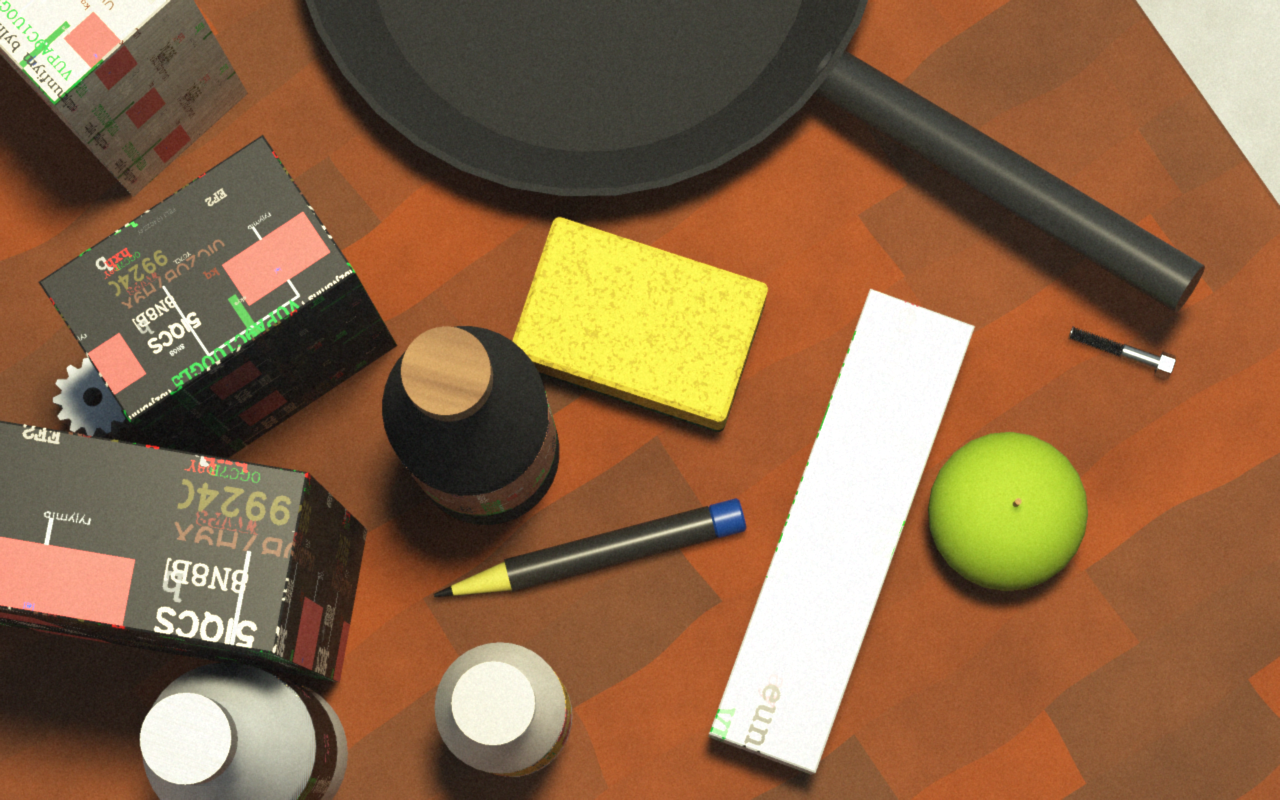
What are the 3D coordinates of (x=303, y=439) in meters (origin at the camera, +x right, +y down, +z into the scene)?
(-0.137, 0.016, 1.289)

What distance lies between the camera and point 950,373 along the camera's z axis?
1.249m

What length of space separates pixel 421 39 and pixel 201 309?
229 mm

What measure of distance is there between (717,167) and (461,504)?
0.195 m

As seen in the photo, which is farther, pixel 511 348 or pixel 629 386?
pixel 629 386

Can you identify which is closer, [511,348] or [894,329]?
[511,348]

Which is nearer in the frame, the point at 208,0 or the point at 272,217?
the point at 272,217

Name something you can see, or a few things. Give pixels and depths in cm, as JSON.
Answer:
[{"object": "gear", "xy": [82, 406], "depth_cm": 127.1}, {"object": "marker", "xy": [606, 550], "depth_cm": 126.8}]

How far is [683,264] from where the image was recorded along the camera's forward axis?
1260mm

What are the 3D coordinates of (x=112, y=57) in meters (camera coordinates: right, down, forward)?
(-0.191, -0.124, 1.143)

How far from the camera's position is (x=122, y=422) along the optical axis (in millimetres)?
1270

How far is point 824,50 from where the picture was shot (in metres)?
1.271

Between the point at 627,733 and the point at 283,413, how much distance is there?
0.189 metres

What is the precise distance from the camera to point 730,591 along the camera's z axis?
1.279 m

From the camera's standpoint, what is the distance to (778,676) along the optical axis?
1234 millimetres

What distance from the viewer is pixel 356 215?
130.1 cm

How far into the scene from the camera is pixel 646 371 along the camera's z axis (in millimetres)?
1254

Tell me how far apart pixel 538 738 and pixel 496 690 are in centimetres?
3.6
